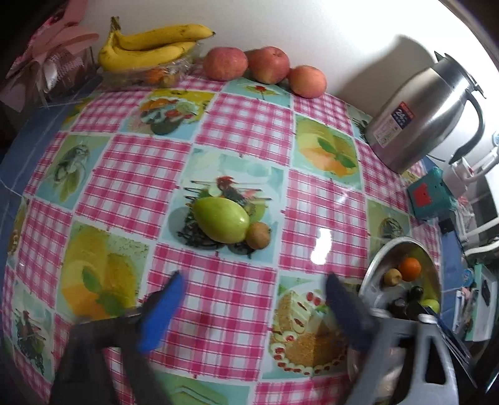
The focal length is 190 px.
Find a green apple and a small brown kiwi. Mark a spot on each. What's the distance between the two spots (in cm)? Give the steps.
Green apple: at (222, 220), depth ~ 15.9 cm
Small brown kiwi: at (258, 235), depth ~ 17.2 cm
Difference in the image plane ~ 3.3 cm
Depth difference = 17.2 - 15.9 = 1.3 cm
Distance = sqrt(difference in the image plane**2 + depth difference**2) = sqrt(3.3**2 + 1.3**2) = 3.5 cm
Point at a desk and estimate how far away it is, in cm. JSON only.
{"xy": [243, 125], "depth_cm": 24.0}
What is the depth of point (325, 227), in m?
0.214
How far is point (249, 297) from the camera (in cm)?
17.3
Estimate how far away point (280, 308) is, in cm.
17.5
